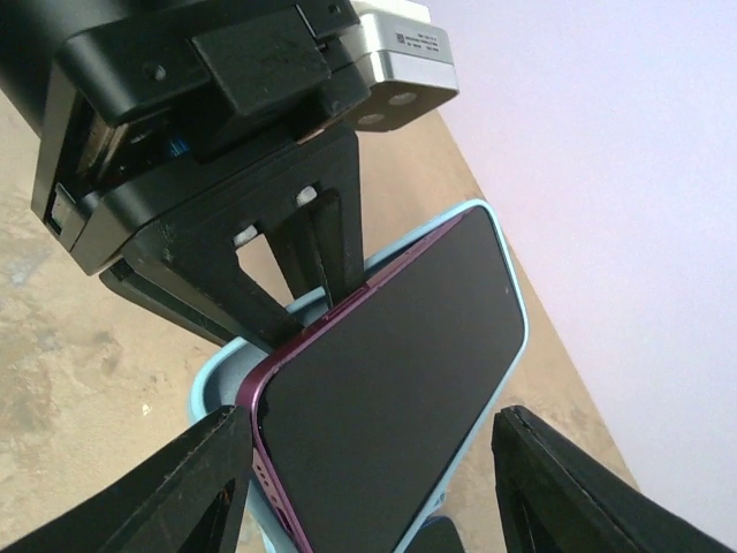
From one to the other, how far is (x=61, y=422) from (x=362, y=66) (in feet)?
0.885

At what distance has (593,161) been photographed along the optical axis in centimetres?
50.1

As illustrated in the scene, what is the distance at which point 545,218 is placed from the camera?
0.556 metres

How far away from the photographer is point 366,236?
0.467 m

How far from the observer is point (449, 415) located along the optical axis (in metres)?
0.156

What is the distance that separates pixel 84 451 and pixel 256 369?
0.762 feet

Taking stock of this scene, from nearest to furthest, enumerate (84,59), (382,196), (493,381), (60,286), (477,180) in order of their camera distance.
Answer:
(84,59)
(493,381)
(60,286)
(382,196)
(477,180)

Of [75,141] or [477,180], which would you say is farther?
[477,180]

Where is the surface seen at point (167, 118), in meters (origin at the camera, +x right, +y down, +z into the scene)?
(-0.037, -0.029, 0.083)

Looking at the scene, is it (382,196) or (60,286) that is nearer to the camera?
(60,286)

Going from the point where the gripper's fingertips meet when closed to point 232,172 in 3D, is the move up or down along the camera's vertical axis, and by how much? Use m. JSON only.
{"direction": "up", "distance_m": 0.056}

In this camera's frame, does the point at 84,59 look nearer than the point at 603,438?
Yes

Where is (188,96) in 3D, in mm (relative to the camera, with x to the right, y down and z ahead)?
(-31, -31, 78)

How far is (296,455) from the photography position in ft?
0.344

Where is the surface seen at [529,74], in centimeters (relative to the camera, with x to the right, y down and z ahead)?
(19.4, -24.2, 54.2)

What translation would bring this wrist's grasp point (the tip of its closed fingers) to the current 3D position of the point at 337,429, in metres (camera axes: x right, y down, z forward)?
(-0.009, 0.007, 0.020)

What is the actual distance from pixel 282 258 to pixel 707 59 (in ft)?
1.522

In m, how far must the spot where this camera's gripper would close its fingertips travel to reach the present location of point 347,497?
0.032

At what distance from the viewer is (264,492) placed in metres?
0.105

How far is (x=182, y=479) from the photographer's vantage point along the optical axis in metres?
0.064

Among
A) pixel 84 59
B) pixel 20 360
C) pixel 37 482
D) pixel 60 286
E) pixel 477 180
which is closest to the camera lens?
pixel 84 59

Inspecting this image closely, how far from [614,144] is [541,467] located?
0.505 m

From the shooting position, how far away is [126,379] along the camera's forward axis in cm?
29.5

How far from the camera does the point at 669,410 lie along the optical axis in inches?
18.92

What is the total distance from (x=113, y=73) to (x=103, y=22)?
1.26 inches

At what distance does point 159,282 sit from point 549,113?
0.538 meters

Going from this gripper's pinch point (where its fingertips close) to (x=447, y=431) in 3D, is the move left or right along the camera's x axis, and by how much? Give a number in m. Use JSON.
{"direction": "right", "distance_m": 0.026}
